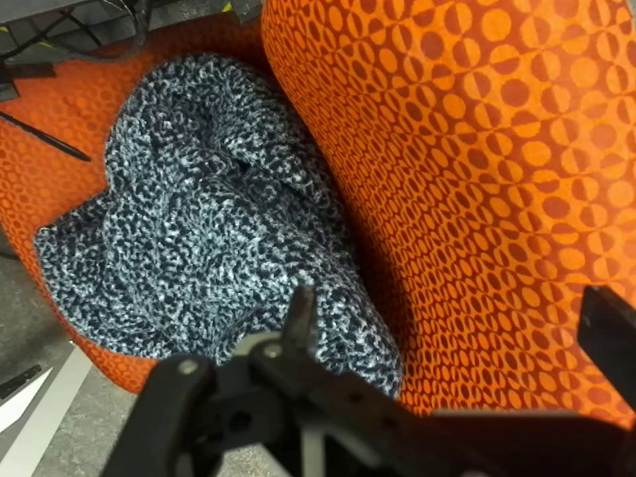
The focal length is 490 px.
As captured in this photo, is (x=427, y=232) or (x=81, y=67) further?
(x=81, y=67)

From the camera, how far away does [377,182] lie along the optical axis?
0.39m

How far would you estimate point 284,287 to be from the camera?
1.403 ft

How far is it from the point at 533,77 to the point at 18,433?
935 millimetres

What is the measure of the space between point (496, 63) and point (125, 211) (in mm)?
434

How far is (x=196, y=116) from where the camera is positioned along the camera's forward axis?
58.2cm

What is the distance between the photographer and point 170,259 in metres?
0.50

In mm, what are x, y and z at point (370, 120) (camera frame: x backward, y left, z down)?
(-315, -34, -77)

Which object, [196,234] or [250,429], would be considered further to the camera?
[196,234]

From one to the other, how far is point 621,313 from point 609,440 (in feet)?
0.18

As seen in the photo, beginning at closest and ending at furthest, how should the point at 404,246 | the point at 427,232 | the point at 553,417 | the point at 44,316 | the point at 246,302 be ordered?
the point at 553,417 < the point at 427,232 < the point at 404,246 < the point at 246,302 < the point at 44,316

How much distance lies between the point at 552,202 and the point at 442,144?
0.06 meters

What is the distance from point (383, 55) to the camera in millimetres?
248

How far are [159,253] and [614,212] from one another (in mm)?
407

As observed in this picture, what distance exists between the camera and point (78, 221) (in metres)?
0.62

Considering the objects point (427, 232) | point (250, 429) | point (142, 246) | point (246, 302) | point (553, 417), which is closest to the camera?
point (553, 417)

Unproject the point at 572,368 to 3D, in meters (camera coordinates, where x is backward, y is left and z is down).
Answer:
(-0.265, -0.144, 0.073)

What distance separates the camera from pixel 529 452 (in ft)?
0.27

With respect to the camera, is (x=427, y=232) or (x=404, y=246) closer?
(x=427, y=232)

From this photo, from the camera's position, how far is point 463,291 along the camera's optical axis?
0.34m

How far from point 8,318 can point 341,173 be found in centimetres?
99.0

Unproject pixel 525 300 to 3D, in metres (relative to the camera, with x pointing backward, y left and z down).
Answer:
(-0.276, -0.121, 0.036)

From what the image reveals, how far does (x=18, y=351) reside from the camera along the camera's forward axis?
115.6cm
